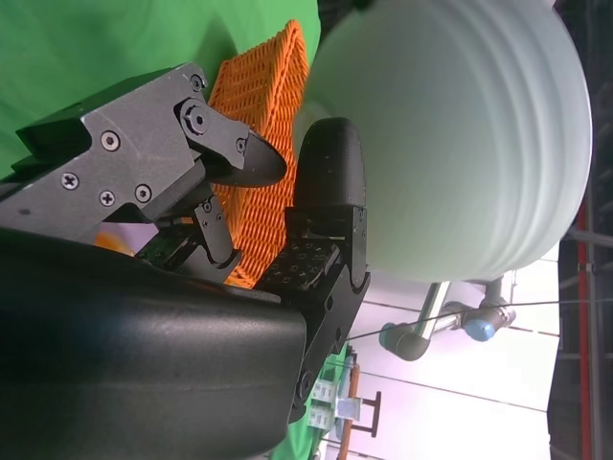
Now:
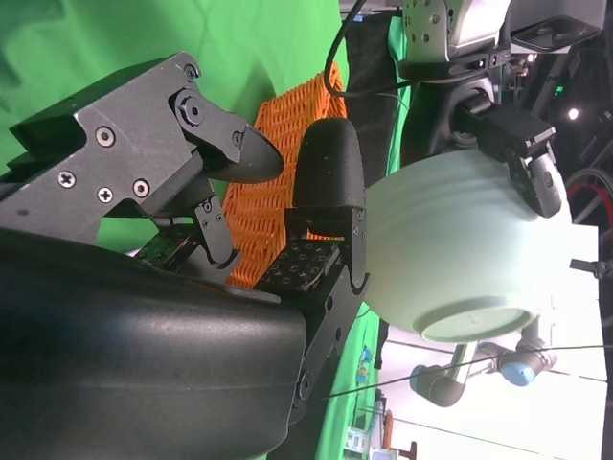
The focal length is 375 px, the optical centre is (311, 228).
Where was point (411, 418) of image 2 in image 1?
[377, 371]
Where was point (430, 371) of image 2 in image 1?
[398, 327]
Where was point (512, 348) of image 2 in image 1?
[476, 306]
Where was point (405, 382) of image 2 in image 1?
[374, 338]
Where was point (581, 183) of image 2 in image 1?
hidden
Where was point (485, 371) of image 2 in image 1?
[449, 327]
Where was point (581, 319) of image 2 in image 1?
[540, 280]
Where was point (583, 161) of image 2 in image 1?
hidden
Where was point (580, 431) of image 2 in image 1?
[531, 379]
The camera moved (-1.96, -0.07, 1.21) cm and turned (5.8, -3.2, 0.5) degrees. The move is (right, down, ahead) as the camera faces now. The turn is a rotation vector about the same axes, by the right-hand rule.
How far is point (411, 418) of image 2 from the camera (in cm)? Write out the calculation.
Same point in image 1: (377, 371)
Lens distortion: small
With the camera's turn undone = (377, 371) rotated by (-5.8, 3.2, -0.5) degrees = (404, 418)
Disparity in x = 404 - 411 = -7 px, too small to triangulate
Depth by eye ≈ 169.4 cm
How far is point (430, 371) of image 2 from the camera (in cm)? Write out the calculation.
Same point in image 1: (398, 327)
Lens distortion: small
With the camera's turn undone = (398, 327) rotated by (-5.8, 3.2, -0.5) degrees = (425, 370)
Disparity in x = 425 - 430 = -5 px, too small to triangulate
Depth by eye ≈ 139.8 cm
